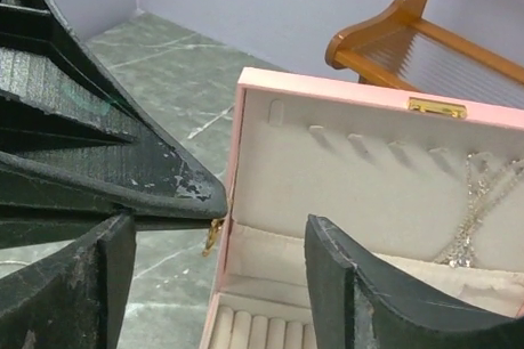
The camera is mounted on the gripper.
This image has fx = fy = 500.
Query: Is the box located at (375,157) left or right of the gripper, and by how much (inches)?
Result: 3.7 inches right
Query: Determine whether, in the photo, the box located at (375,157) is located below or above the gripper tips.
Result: above
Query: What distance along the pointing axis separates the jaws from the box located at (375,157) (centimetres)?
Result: 12.8 centimetres
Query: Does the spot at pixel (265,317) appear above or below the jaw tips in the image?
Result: below
